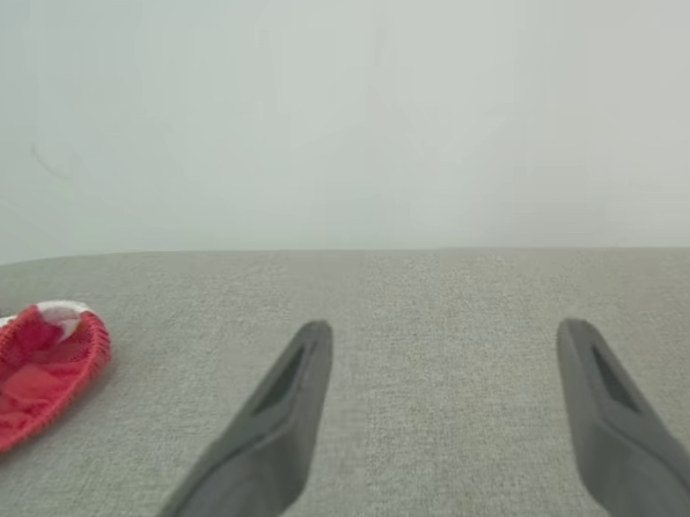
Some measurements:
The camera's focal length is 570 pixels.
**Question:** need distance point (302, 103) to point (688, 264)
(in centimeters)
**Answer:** Close to 35.6cm.

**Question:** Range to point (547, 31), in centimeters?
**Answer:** Point (547, 31) sits about 49.4cm away.

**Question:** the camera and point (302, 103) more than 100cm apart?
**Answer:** No

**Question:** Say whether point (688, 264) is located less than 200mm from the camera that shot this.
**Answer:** No

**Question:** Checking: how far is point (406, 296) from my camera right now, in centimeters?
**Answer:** It's roughly 32.9cm from the lens.

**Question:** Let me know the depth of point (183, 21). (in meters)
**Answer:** Depth: 0.518m.

